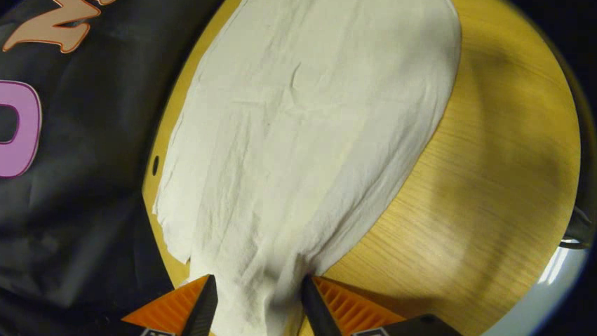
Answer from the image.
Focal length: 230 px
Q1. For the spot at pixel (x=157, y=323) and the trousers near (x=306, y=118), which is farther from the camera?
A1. the trousers near (x=306, y=118)

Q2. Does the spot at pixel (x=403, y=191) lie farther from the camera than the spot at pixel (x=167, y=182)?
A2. nope

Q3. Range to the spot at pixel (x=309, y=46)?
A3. 18.0 centimeters

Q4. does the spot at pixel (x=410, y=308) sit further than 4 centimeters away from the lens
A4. yep

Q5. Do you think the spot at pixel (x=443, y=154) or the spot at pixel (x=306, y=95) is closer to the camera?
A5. the spot at pixel (x=443, y=154)

